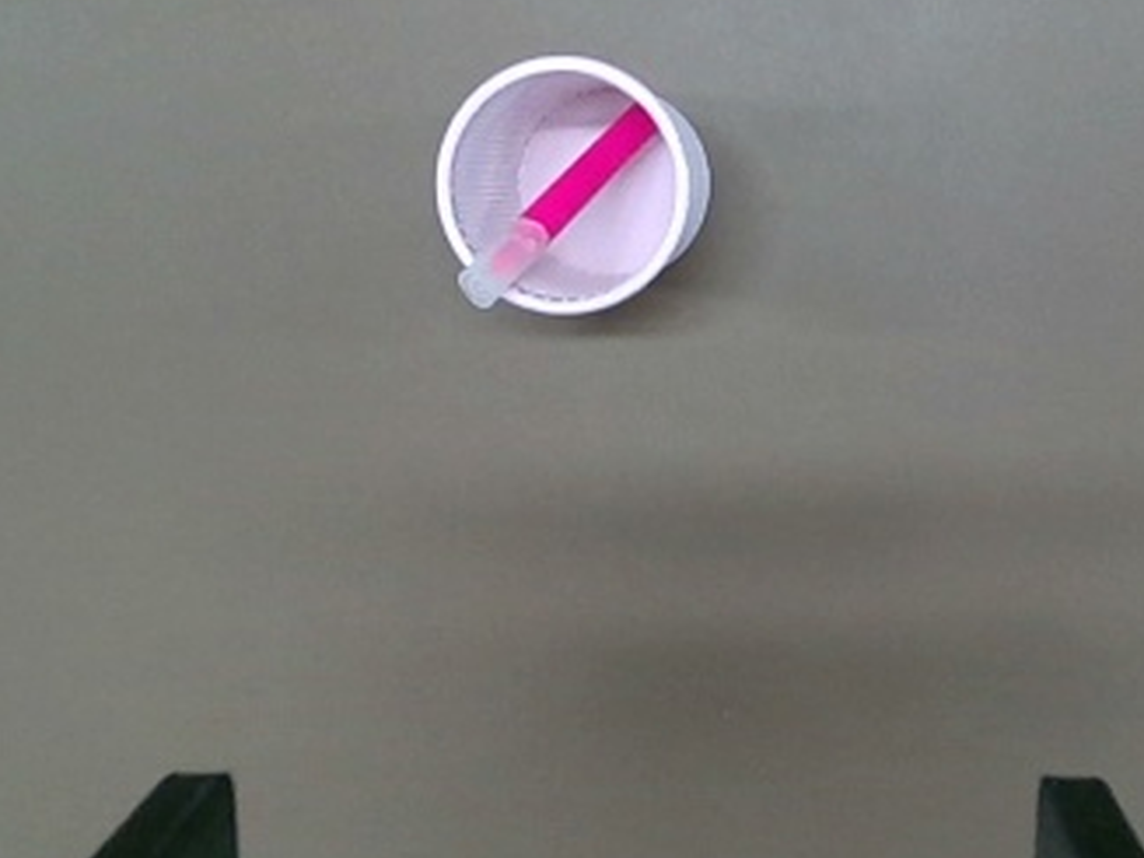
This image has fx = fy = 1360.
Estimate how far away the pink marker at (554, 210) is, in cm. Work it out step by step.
Physical size ≈ 9.9 cm
Opposite edges: (468, 297), (649, 116)
Apparent size = sqrt((649 - 468)^2 + (297 - 116)^2) = 256 px
Distance = focal length * physical size / apparent size = 1360 * 9.9 / 256 = 52.6 cm
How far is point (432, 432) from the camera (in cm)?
57.7
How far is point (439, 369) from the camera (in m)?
0.574
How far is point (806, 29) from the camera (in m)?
0.545
